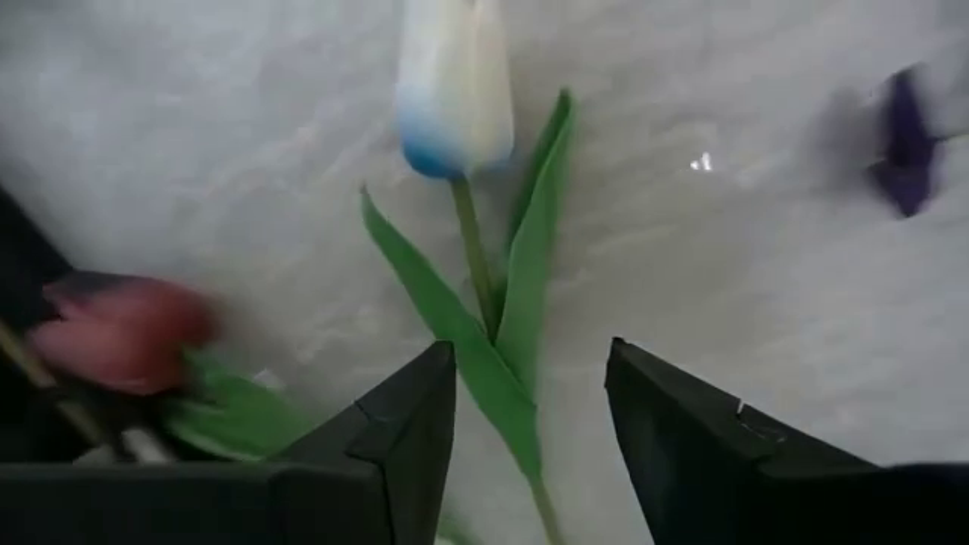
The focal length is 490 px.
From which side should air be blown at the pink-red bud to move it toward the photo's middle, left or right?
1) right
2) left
2
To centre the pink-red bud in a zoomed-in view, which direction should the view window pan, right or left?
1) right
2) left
2
